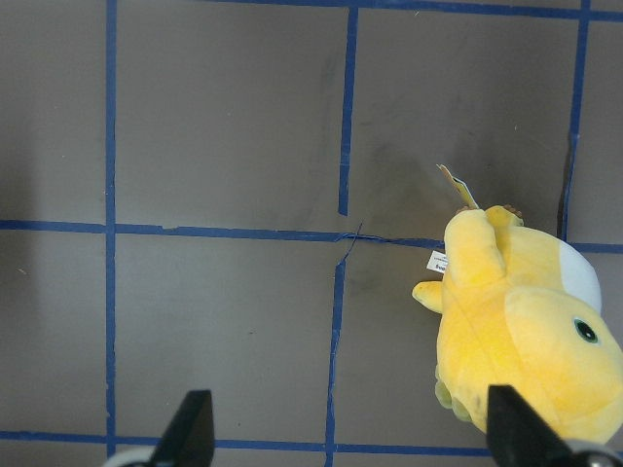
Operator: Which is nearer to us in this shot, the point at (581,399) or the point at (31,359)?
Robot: The point at (581,399).
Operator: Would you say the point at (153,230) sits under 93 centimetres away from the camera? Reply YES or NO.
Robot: YES.
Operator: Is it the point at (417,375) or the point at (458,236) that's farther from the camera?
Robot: The point at (417,375).
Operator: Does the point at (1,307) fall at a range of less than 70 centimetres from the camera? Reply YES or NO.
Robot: YES.
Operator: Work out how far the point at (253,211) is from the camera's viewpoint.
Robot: 47.1 centimetres.
